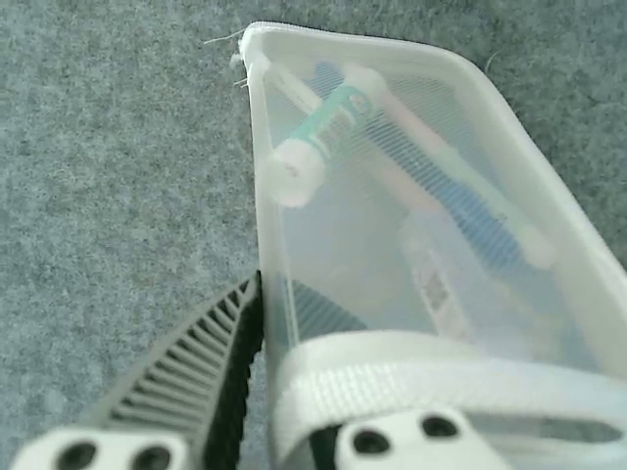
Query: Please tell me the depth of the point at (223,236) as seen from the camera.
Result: 0.254 m
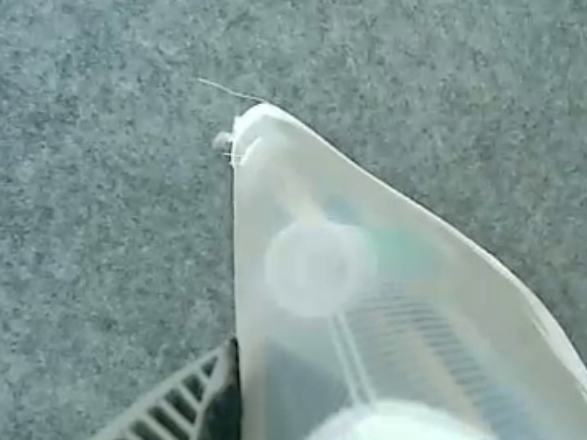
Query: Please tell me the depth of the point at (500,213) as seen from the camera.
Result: 0.310 m
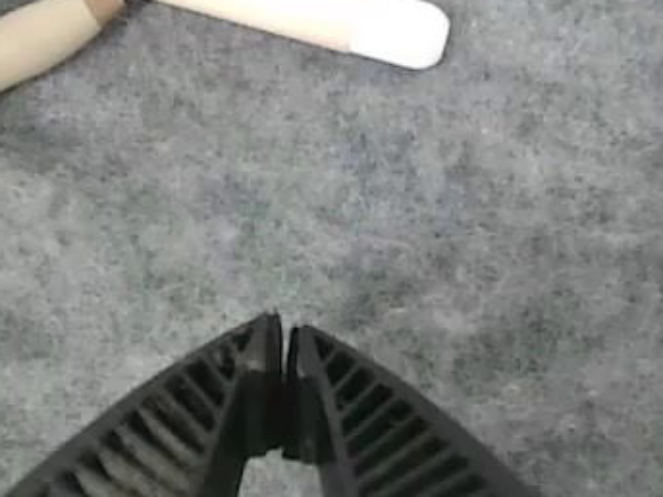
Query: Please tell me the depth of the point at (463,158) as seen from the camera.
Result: 0.147 m
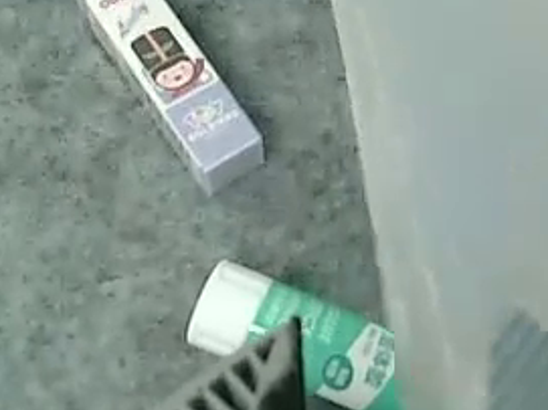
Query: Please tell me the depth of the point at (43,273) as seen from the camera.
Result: 0.224 m
